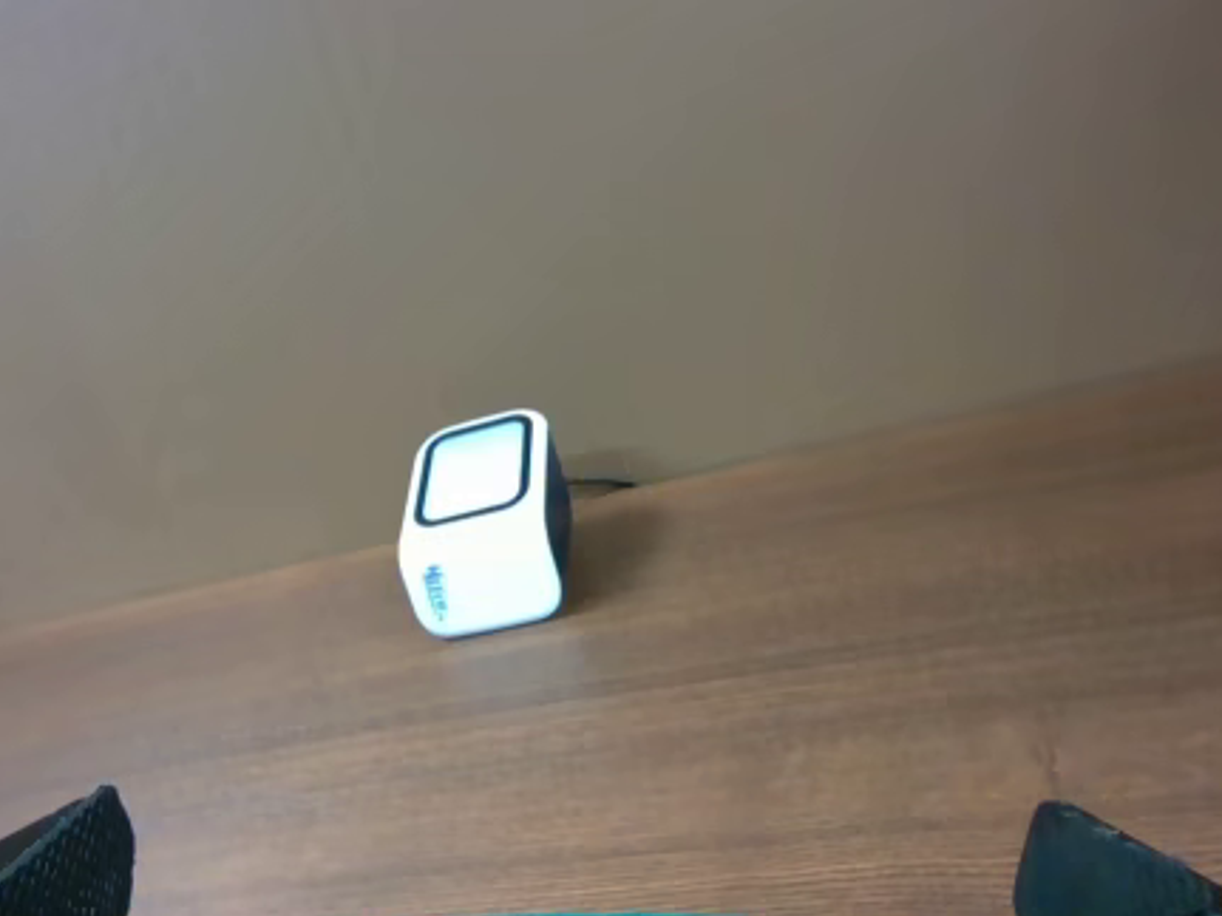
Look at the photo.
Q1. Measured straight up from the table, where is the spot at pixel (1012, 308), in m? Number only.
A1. 0.059

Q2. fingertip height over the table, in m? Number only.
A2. 0.189

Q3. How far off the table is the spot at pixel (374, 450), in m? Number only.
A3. 0.073

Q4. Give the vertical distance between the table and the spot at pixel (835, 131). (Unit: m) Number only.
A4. 0.188

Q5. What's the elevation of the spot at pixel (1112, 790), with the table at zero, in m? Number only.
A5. 0.000

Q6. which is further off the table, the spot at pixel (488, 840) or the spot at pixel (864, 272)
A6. spot at pixel (864, 272)

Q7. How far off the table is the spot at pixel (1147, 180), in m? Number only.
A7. 0.114

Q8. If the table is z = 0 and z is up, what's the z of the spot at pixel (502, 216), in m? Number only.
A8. 0.199

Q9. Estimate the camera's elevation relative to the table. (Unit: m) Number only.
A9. 0.257

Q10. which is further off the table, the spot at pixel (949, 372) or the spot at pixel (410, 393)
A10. spot at pixel (410, 393)

